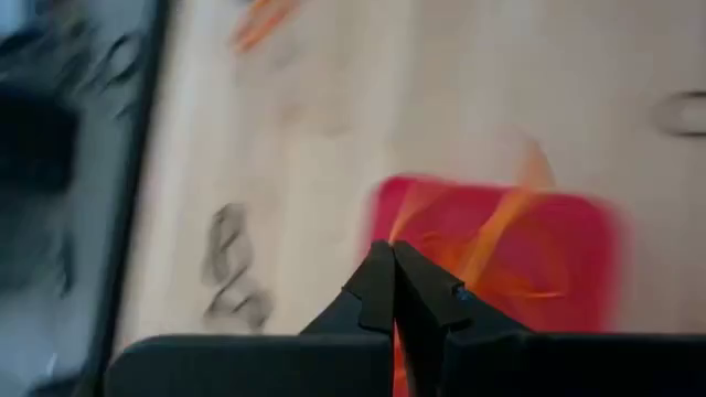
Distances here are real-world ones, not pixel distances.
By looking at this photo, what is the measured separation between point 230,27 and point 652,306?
1.399 ft

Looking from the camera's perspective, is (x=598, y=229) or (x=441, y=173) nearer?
(x=598, y=229)

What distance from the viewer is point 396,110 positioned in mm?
284

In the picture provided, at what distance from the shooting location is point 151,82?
1.346 feet

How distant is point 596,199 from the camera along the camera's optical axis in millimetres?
219

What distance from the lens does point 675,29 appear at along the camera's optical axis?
211 mm

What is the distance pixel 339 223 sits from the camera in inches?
11.66

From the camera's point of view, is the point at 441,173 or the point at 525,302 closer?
the point at 525,302

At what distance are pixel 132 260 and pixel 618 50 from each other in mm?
487

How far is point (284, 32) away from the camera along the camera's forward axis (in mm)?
343

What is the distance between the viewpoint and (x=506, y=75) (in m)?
0.25

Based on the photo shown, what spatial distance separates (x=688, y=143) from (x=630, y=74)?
2.07 inches

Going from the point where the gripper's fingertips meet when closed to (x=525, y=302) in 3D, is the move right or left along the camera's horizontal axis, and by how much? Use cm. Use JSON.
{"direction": "right", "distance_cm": 9.9}

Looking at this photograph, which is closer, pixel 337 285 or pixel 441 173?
pixel 441 173

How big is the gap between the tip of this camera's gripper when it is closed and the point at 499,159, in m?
0.17

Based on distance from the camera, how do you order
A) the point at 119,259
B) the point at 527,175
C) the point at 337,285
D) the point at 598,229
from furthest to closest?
1. the point at 119,259
2. the point at 337,285
3. the point at 527,175
4. the point at 598,229

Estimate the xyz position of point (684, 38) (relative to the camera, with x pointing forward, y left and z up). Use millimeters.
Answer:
(209, -193, 97)

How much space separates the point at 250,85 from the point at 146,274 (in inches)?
9.35

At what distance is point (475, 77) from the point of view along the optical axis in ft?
0.85

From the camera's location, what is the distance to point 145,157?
0.41m

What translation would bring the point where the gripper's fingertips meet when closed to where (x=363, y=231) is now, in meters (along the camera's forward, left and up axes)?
(0.176, 0.004, -0.004)

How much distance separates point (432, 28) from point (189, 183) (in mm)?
283

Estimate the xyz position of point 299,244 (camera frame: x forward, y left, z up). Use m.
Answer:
(0.311, 0.049, -0.037)

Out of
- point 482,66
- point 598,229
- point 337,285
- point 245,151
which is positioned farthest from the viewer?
point 245,151

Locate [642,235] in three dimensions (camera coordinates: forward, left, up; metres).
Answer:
(0.207, -0.168, -0.020)

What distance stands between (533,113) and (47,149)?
2.63 meters

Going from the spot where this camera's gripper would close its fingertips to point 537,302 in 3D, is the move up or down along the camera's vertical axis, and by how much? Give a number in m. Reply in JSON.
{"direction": "down", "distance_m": 0.045}
